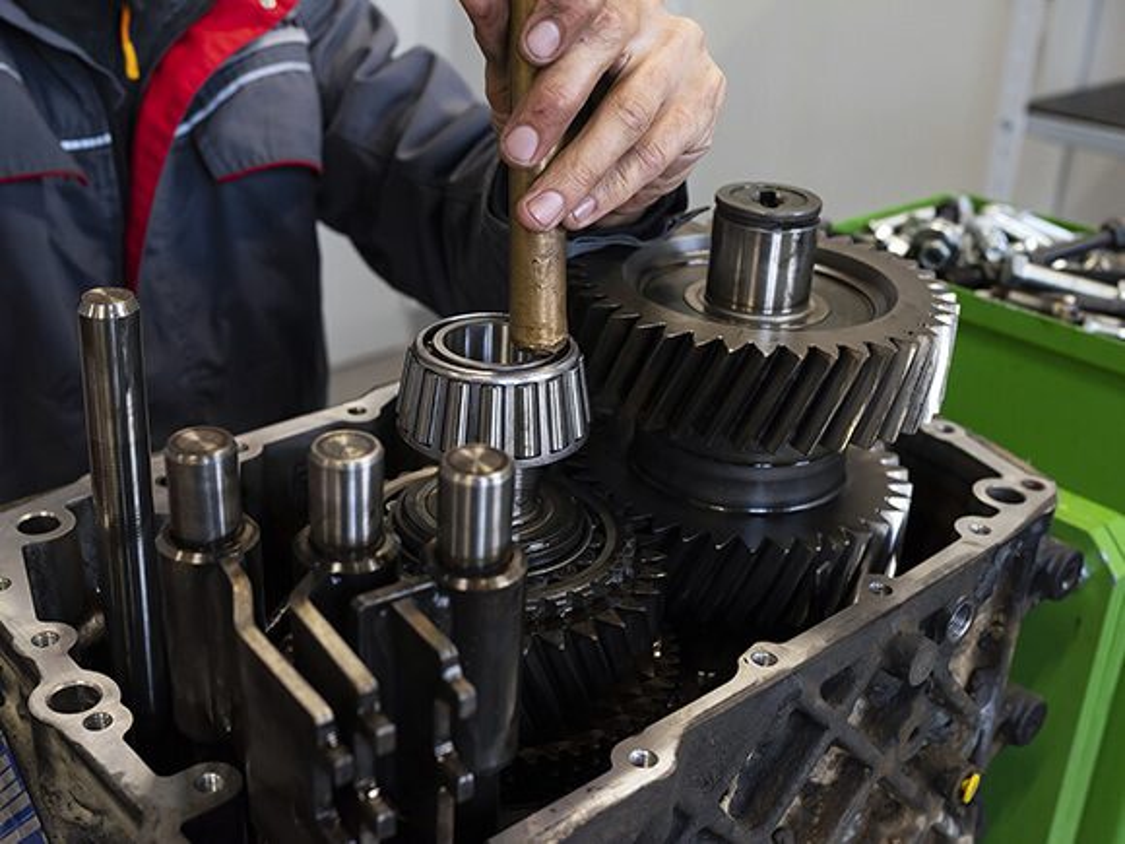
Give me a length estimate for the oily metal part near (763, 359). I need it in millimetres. 200 millimetres.
